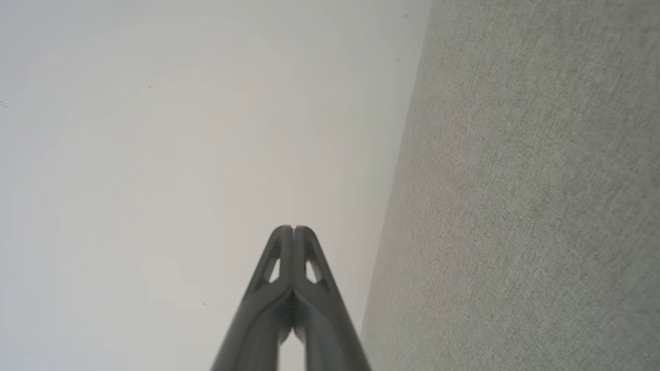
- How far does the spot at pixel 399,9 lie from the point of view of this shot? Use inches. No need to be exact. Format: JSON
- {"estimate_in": 21}
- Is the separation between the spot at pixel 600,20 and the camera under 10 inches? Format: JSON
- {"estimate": true}
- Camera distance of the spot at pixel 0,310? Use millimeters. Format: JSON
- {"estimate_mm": 581}
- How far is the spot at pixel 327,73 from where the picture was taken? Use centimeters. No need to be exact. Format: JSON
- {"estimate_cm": 54}
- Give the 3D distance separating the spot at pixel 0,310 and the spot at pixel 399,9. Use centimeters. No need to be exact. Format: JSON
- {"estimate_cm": 86}
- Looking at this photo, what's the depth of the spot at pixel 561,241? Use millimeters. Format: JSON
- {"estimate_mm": 172}
